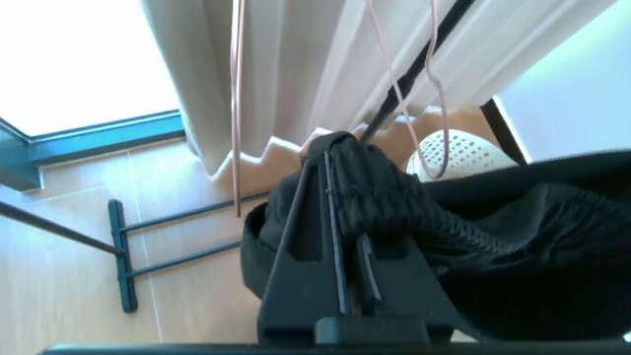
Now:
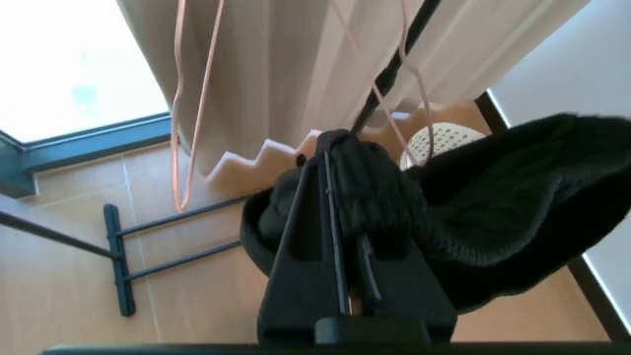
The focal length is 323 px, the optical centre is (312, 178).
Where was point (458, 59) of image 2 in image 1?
[467, 65]
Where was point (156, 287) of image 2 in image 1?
[158, 284]
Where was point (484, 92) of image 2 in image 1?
[490, 99]
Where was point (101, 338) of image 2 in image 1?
[102, 334]
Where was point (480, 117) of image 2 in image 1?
[486, 124]
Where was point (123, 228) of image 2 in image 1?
[127, 224]
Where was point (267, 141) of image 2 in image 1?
[272, 139]
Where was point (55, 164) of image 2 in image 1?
[61, 157]
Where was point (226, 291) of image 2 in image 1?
[228, 290]
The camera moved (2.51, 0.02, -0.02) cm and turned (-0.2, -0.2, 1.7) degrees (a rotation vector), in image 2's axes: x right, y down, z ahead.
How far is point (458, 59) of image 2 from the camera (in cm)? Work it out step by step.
Same point in image 1: (467, 65)
Lens distortion: small
With the camera's turn undone = (467, 65) rotated by (0.2, 0.2, -1.7) degrees = (465, 59)
Parallax in x = 465 - 458 = 7 px, too small to triangulate
Estimated depth ~ 115.0 cm
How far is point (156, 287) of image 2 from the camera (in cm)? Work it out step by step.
Same point in image 1: (158, 284)
Lens distortion: small
With the camera's turn undone = (158, 284) rotated by (0.2, 0.2, -1.7) degrees = (163, 287)
Parallax in x = 163 - 156 = 7 px, too small to triangulate
Estimated depth ~ 110.0 cm
